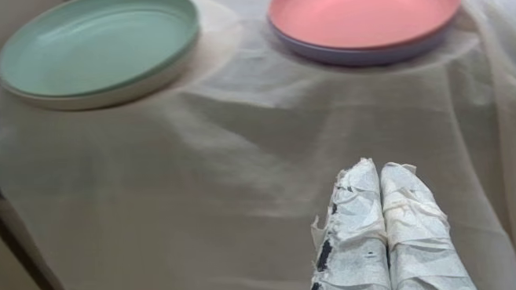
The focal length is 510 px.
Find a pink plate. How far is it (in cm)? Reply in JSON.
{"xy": [357, 4], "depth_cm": 55.8}
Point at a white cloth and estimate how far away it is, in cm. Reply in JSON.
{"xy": [166, 188], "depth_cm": 46.3}
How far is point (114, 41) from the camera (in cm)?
53.3
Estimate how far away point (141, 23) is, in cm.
55.1
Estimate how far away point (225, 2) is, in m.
0.608
